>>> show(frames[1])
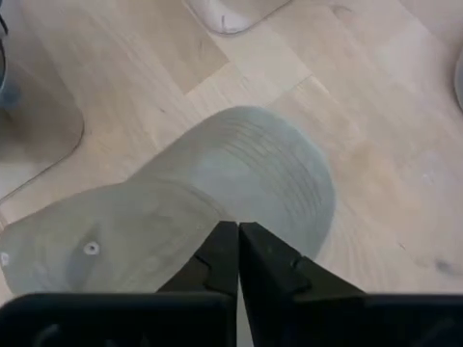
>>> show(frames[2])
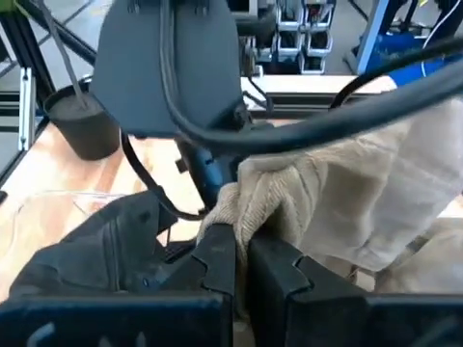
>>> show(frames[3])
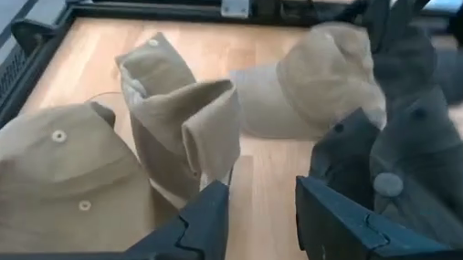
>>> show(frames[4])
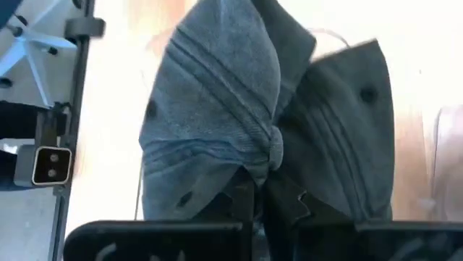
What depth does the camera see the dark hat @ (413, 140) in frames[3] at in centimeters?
The depth is 21.7 centimeters.
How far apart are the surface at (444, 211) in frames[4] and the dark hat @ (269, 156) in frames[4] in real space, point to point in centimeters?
Roughly 25.5 centimeters.
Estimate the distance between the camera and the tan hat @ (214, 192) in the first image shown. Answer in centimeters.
About 20.0 centimeters from the camera.
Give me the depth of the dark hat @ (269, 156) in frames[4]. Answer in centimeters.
Approximately 9.6 centimeters.
